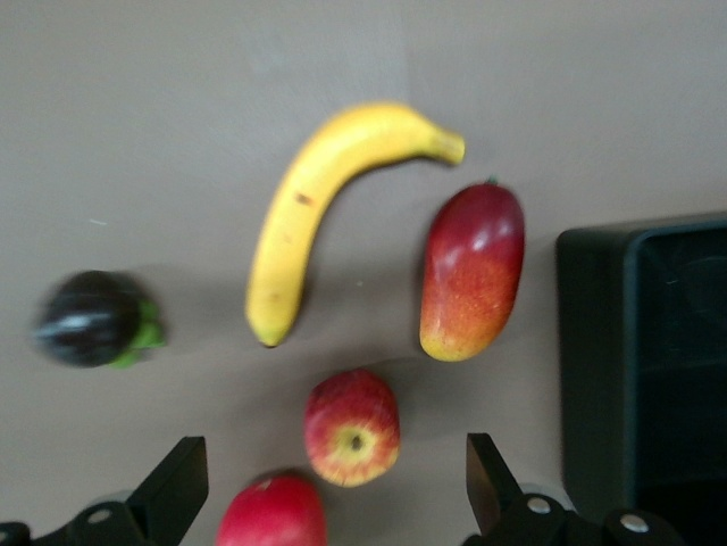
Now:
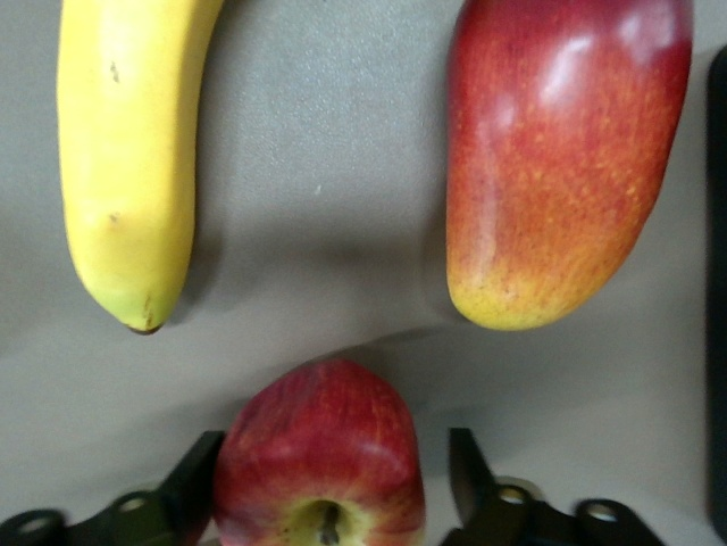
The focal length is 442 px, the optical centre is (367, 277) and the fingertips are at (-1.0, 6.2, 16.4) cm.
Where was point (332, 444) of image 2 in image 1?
[361, 404]
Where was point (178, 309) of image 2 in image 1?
[285, 337]
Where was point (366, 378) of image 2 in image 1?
[376, 379]
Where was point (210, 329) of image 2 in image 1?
[297, 348]
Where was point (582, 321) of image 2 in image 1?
[481, 360]
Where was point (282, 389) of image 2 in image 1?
[335, 381]
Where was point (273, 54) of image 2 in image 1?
[347, 219]
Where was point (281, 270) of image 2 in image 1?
[337, 322]
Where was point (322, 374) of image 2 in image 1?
[355, 376]
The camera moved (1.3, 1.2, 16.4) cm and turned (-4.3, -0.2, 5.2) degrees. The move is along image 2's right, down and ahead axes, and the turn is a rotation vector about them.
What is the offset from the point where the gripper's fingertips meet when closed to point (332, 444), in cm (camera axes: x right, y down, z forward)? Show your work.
Match in image 1: (361, 404)
Lens distortion: small
Without the rotation = (361, 404) rotated by (4.3, 0.2, -5.2) degrees = (372, 369)
Shift in y = 369 − 444 = -75 px
Pixels from centre = 369 − 277 = 92 px
Depth = (focal length × move down − pixels from centre × move ahead) ÷ shift = (442 × 1.2 − 92 × 16.4) ÷ (-75) = (530.4 − 1508.8) ÷ (-75) = -978.4 ÷ (-75) = 13.0 cm
Right of the camera = (x − centre x) × depth ÷ focal length = (332 − 367) × 13.0 ÷ 442 = -1.0 cm
Down from the camera = (y − centre y) × depth ÷ focal length = (444 − 277) × 13.0 ÷ 442 = 4.9 cm
From the fingertips = (right, down, depth) − fingertips = (-1.0, 4.9, 13.0) − (-1.0, 6.2, 16.4) = (0.0, -1.3, -3.4) cm
Between the fingers? maybe
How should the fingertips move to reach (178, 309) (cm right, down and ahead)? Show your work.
Match in image 1: (285, 337)
Lens distortion: small
Without the rotation = (285, 337) rotated by (4.3, 0.2, -5.2) degrees = (291, 311)
Shift in x = 291 − 178 = 113 px
Pixels from centre = 291 − 367 = -76 px
Depth = (focal length × move right − pixels from centre × move ahead) ÷ shift = (442 × 1.3 − (-76) × 16.4) ÷ 113 = (574.6 − (-1246.4)) ÷ 113 = 1821 ÷ 113 = 16.1 cm
Right of the camera = (x − centre x) × depth ÷ focal length = (178 − 367) × 16.1 ÷ 442 = -6.9 cm
Down from the camera = (y − centre y) × depth ÷ focal length = (309 − 277) × 16.1 ÷ 442 = 1.2 cm
From the fingertips = (right, down, depth) − fingertips = (-6.9, 1.2, 16.1) − (-1.0, 6.2, 16.4) = (-5.9, -5.0, -0.3) cm
Between the fingers? no
